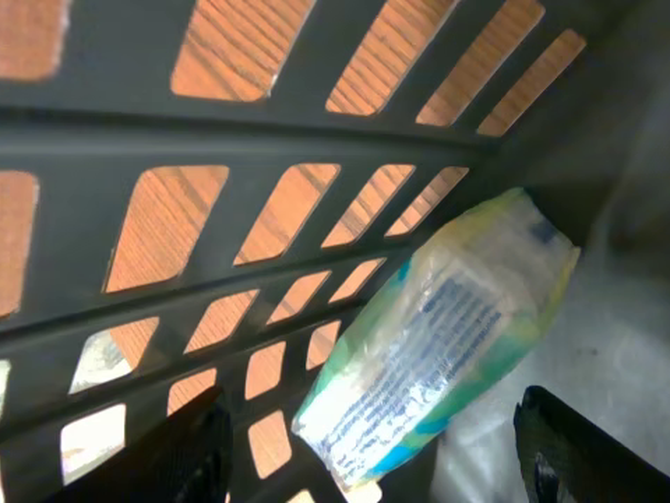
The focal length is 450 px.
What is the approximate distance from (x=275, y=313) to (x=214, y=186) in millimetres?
59

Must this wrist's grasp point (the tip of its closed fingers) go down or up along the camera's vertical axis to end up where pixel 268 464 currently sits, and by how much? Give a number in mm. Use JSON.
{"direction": "down", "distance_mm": 32}

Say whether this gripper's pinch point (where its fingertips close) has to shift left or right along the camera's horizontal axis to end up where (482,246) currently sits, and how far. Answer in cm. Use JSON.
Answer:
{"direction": "right", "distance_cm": 2.2}

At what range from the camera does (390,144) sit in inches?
3.18

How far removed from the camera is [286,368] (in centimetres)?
14.3

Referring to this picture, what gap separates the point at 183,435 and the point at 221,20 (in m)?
0.21

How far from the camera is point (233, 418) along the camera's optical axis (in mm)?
133

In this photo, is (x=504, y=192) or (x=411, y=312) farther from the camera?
(x=504, y=192)

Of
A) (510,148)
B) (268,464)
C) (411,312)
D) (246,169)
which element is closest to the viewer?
(246,169)

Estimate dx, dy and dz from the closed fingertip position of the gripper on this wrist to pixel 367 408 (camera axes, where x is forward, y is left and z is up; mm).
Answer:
(8, -1, -2)

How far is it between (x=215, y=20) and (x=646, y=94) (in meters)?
0.20

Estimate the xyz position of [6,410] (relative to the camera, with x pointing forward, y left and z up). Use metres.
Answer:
(0.081, 0.056, -0.027)

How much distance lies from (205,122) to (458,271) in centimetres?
5.2

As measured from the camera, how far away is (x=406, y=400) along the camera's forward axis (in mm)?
95

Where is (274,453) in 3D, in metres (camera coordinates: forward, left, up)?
(0.143, 0.019, -0.063)

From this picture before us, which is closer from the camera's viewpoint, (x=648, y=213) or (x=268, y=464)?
(x=648, y=213)

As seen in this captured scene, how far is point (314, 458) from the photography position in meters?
0.15

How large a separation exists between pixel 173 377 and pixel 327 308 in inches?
1.88

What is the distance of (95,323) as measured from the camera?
0.07 metres

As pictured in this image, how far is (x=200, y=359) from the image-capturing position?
11.2 centimetres

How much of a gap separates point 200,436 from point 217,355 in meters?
0.03

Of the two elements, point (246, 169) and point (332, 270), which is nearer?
point (246, 169)

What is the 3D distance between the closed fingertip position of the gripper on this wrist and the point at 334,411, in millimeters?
18

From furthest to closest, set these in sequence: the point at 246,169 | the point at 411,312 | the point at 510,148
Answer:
1. the point at 510,148
2. the point at 411,312
3. the point at 246,169

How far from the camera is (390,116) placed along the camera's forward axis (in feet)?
0.24

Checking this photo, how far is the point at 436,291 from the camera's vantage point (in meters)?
0.09

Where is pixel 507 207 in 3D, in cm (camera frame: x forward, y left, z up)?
(10.6, -4.1, 1.1)
